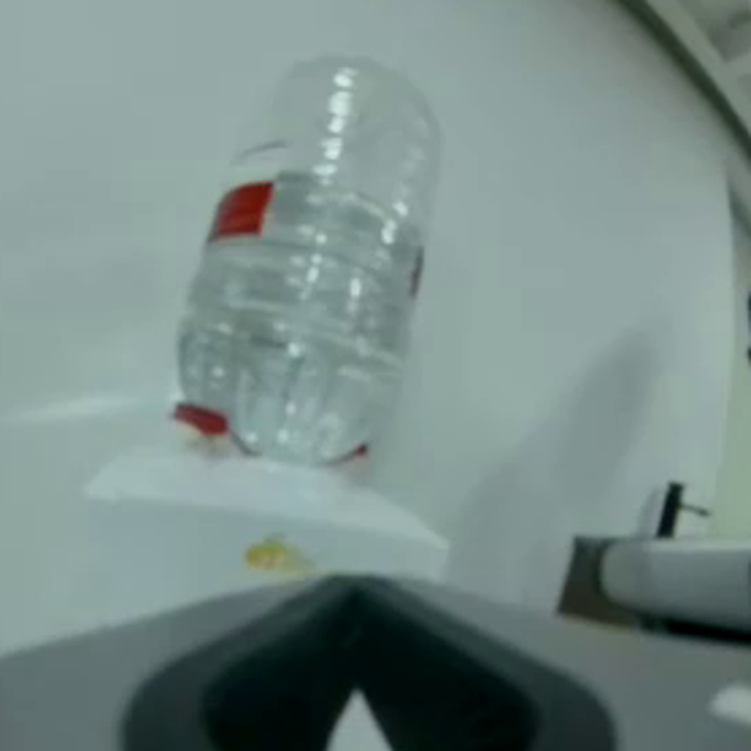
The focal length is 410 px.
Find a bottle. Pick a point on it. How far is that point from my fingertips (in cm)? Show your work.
Where the fingertips would meet: at (380, 562), depth ~ 11.0 cm
Bottle: at (309, 266), depth ~ 34.2 cm
Forward = object depth - fingertip depth = 34.2 - 11.0 = 23.2 cm
Right of the fingertips ~ -4.5 cm
Down from the fingertips ~ -14.7 cm
Total distance = sqrt(forward**2 + right**2 + down**2) = sqrt(23.2**2 + (-4.5)**2 + (-14.7)**2) = 27.8 cm
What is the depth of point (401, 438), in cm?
70.5
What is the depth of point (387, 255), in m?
0.38
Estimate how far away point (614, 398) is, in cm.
93.3
